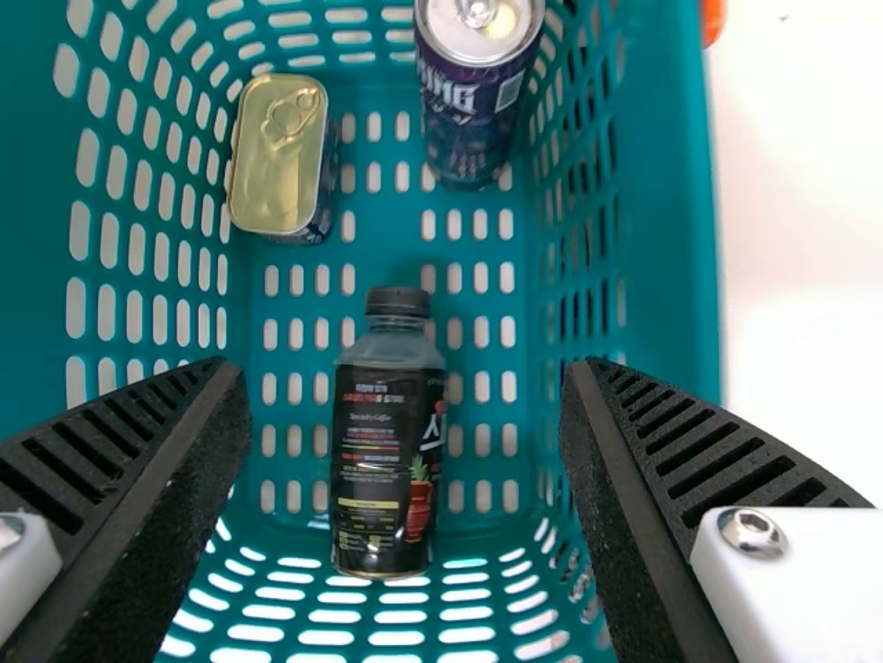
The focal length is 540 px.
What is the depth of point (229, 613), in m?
0.271
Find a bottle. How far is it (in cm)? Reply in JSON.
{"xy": [388, 435], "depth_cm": 29.5}
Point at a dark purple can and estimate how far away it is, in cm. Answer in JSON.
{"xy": [473, 69], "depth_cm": 23.0}
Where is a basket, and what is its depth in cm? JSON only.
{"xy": [581, 256], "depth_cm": 26.9}
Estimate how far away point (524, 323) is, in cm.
36.7
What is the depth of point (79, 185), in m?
0.234
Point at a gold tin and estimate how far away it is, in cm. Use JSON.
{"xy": [286, 138], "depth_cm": 33.4}
